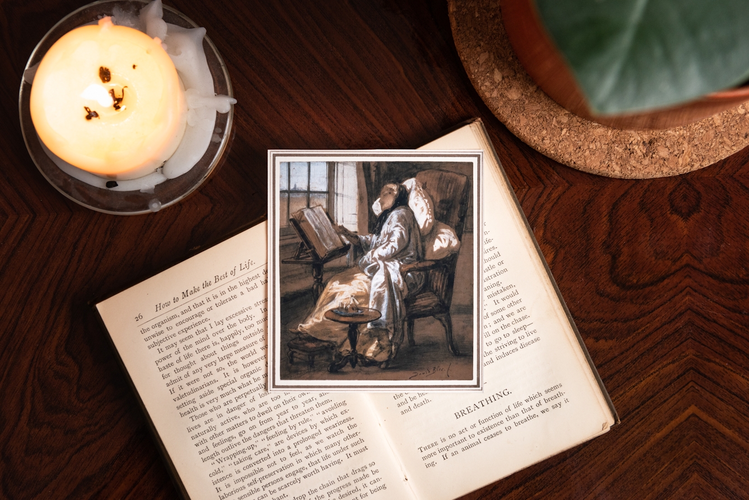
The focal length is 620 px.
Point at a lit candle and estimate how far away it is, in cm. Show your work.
Position in the image: (108, 101)
Endpoints: (53, 46), (167, 158)
Size in the image = sqrt((167 - 53)^2 + (158 - 46)^2) = 160 px
Real size ≈ 7.5 cm
Depth = focal length * real size / size in the image = 620 * 7.5 / 160 = 29.1 cm
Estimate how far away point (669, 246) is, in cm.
35.6
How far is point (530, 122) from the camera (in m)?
0.318
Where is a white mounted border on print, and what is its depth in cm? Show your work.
Position in the image: (374, 269)
Endpoints: (374, 391), (376, 152)
Size in the image = sqrt((376 - 374)^2 + (391 - 152)^2) = 239 px
Real size ≈ 13.4 cm
Depth = focal length * real size / size in the image = 620 * 13.4 / 239 = 34.8 cm
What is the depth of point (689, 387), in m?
0.359
